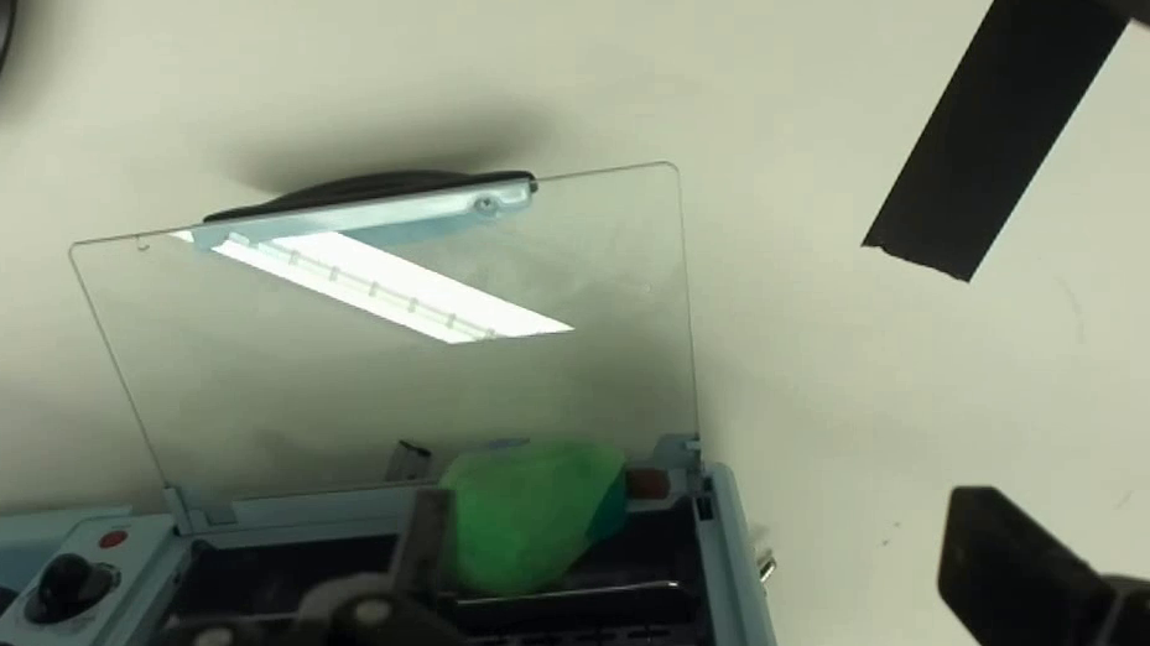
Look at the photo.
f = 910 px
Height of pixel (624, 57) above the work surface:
0.000 m
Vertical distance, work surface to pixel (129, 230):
0.000 m
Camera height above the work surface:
0.380 m
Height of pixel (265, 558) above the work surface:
0.044 m
